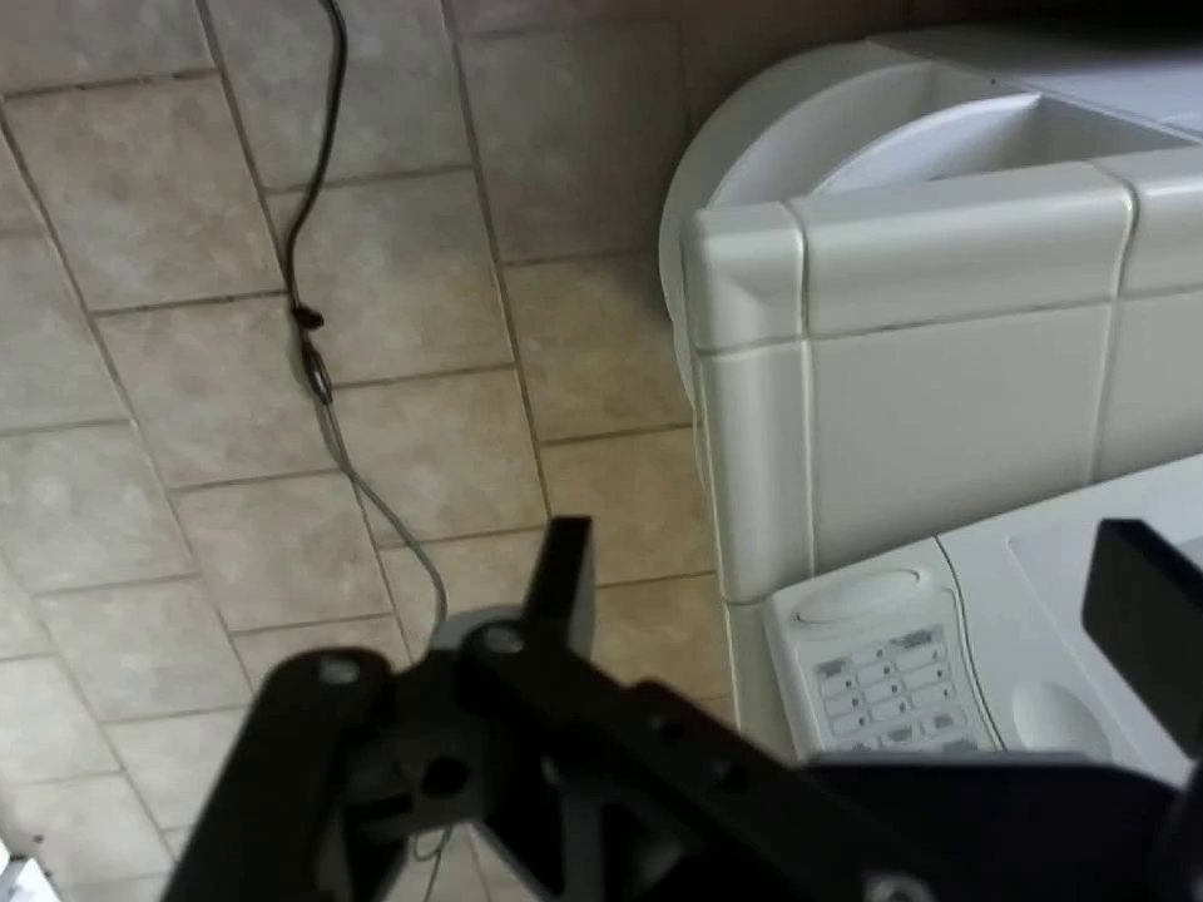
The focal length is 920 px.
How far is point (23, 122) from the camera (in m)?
1.253
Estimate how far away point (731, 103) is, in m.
1.233
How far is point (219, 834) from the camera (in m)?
0.083
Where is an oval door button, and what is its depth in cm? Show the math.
Location: (864, 596)
Edges: (796, 615), (923, 579)
Apparent size = sqrt((923 - 796)^2 + (615 - 579)^2) = 132 px
Real size: about 6.7 cm
Distance = focal length * real size / apparent size = 920 * 6.7 / 132 = 46.7 cm
